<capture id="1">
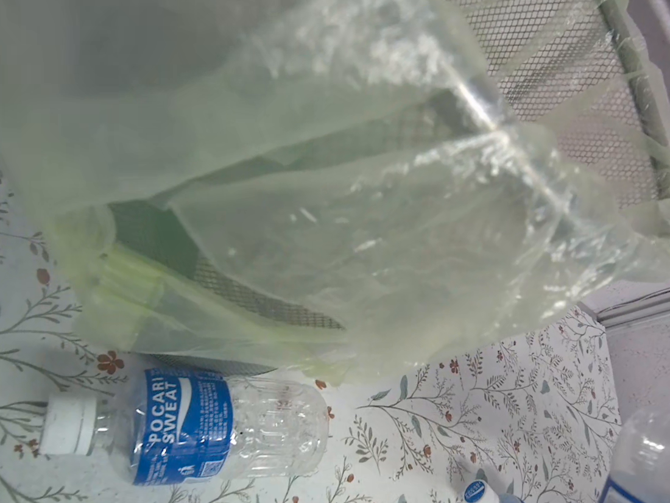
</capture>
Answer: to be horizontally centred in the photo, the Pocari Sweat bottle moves right.
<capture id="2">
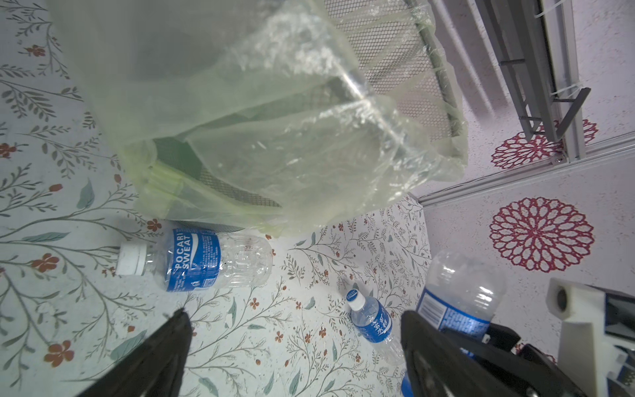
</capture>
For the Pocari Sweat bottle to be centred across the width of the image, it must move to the right.
